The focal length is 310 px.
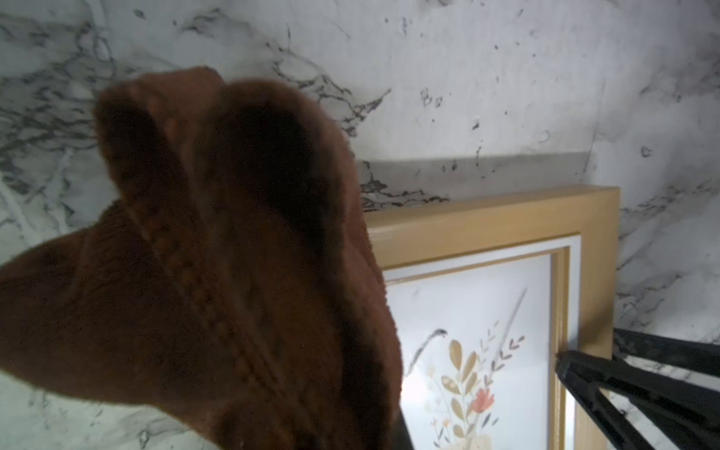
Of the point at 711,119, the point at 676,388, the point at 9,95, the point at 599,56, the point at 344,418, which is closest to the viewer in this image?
the point at 344,418

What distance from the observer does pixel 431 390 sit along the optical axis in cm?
13.1

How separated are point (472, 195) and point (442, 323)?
0.051m

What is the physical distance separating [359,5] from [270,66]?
3.7cm

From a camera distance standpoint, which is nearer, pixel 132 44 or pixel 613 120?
pixel 132 44

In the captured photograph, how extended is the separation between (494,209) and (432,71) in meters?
0.054

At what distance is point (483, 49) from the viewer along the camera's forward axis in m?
0.119

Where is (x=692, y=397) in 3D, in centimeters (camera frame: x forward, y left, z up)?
(10.4, -11.1, -5.4)

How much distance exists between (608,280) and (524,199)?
0.056 m

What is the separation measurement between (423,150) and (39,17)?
12.4 cm

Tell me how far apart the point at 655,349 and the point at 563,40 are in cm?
13.2

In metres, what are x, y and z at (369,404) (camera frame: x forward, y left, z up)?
(0.058, -0.002, -0.031)

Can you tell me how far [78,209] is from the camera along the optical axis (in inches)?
3.73

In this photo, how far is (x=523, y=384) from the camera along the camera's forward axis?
0.468ft

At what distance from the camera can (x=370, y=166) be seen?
0.116 m

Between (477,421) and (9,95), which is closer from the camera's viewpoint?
(9,95)

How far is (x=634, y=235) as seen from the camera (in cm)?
15.8

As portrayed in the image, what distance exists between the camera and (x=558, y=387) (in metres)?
0.144

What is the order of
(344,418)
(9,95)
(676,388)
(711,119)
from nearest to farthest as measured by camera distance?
(344,418) < (9,95) < (676,388) < (711,119)

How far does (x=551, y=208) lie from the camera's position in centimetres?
11.9

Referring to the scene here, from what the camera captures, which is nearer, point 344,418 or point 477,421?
point 344,418

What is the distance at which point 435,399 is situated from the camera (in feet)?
0.433

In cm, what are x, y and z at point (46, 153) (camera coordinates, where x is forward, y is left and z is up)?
(9.0, 9.4, 2.0)
